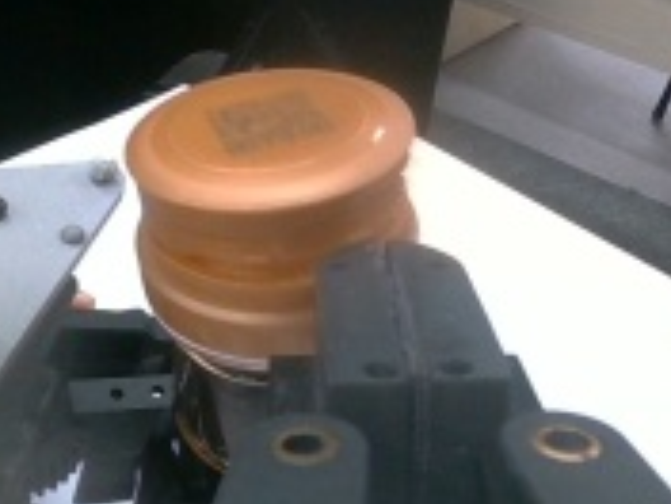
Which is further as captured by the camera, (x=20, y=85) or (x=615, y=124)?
(x=615, y=124)

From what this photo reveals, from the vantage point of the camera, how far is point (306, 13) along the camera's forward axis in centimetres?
125.7

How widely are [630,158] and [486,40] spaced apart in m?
0.569

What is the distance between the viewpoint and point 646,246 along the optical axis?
1528mm

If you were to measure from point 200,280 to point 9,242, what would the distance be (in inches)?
1.88

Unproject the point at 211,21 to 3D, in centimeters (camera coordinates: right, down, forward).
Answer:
(-19.8, -36.6, 131.3)

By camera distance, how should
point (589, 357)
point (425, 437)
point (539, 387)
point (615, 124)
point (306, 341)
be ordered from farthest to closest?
point (615, 124) > point (589, 357) > point (539, 387) > point (306, 341) > point (425, 437)

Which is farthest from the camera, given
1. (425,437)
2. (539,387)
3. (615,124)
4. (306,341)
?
(615,124)

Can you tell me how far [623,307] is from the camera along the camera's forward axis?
0.458 m

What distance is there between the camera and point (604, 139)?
1.789m

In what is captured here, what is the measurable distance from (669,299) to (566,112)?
1.485 metres

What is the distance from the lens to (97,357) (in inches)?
7.42

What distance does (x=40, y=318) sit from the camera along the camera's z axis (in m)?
0.122

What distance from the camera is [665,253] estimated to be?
1510mm

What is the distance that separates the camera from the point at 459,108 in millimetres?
1890

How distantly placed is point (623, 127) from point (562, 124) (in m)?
0.129

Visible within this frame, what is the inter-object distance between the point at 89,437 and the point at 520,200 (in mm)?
400

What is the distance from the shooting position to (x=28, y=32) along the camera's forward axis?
3.635 feet

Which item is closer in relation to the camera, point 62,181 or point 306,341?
point 306,341

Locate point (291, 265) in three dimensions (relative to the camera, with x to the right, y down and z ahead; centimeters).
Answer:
(-0.5, 0.2, 9.7)

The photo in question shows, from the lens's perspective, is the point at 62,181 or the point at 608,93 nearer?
the point at 62,181

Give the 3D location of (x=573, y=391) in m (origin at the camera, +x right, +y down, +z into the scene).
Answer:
(0.110, 0.064, 0.387)

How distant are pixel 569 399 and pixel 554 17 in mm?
1347
